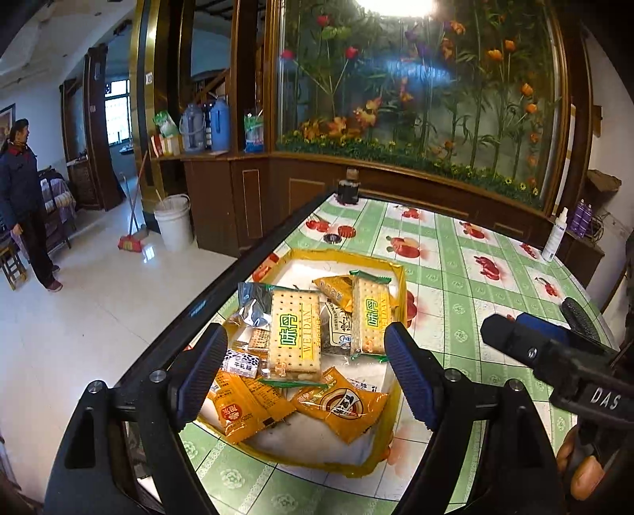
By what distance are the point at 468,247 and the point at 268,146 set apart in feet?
4.13

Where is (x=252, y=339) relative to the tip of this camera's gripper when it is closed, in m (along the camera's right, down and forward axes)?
(-0.053, 0.046, 0.104)

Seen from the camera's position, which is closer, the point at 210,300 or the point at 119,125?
the point at 210,300

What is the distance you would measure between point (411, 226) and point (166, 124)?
1812mm

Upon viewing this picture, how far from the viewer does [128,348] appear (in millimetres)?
1015

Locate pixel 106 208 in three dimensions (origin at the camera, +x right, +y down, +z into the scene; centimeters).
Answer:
(-282.5, -72.4, 257.3)

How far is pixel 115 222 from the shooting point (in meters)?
2.28

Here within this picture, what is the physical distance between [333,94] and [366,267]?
120.7 centimetres

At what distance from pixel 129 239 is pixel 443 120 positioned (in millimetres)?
2528

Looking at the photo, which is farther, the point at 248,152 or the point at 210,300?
the point at 248,152

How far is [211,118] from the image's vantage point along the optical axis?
132.8cm

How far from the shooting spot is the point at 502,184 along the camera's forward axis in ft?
3.33

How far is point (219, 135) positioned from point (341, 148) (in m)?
0.80

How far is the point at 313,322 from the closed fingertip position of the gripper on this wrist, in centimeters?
9.9

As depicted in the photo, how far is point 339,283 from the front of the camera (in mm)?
322

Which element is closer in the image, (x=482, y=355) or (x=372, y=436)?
(x=372, y=436)

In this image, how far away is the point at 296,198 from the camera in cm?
147.4

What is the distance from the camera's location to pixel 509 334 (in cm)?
8.7

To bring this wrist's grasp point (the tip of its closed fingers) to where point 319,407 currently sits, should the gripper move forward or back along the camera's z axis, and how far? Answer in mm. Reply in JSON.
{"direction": "forward", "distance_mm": 64}

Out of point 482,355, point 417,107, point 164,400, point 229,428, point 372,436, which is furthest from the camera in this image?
point 417,107

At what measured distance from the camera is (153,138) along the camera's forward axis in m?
1.45

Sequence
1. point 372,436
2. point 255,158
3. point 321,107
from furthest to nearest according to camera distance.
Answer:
1. point 255,158
2. point 321,107
3. point 372,436

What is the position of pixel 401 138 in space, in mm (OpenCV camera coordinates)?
(534, -668, 1152)

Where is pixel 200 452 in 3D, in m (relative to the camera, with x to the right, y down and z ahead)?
(-0.098, 0.181, 0.160)

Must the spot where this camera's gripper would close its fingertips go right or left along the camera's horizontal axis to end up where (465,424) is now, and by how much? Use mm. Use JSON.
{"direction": "right", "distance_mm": 47}

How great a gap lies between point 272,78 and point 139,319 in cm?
163.6

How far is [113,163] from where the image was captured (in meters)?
2.82
